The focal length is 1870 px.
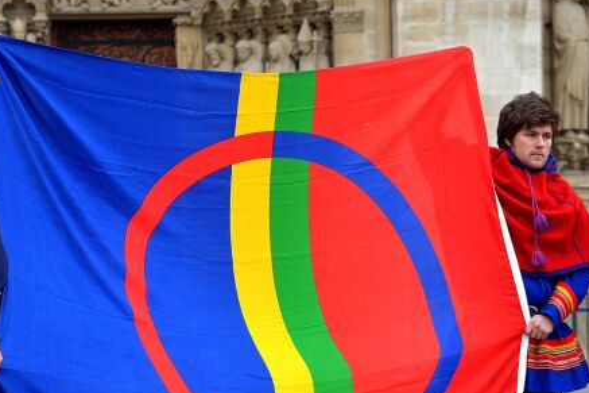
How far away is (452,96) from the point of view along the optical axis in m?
7.93

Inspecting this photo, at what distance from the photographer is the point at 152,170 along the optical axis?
7.41 metres

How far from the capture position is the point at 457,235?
25.5 feet

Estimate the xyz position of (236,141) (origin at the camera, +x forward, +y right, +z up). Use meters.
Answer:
(7.60, -0.24, 0.22)

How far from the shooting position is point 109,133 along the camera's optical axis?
24.1ft

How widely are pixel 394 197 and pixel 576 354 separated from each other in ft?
3.39

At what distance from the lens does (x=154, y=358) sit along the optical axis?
709 cm

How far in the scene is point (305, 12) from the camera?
18.1 m

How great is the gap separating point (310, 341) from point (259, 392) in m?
0.35

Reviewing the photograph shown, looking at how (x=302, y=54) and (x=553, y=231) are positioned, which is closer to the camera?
(x=553, y=231)

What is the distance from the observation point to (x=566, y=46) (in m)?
17.7

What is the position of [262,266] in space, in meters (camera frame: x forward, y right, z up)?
(7.49, -0.13, -0.28)

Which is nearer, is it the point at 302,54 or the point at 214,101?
the point at 214,101

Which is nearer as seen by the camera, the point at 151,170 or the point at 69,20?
the point at 151,170

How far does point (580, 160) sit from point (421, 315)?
34.7ft

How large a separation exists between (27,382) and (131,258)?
717mm

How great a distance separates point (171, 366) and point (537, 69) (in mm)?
10767

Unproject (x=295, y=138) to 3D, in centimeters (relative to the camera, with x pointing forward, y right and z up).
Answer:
(768, 1, 24)

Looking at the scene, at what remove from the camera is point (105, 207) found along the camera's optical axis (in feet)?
23.8

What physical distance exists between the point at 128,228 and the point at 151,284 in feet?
0.77

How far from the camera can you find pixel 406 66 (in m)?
7.89
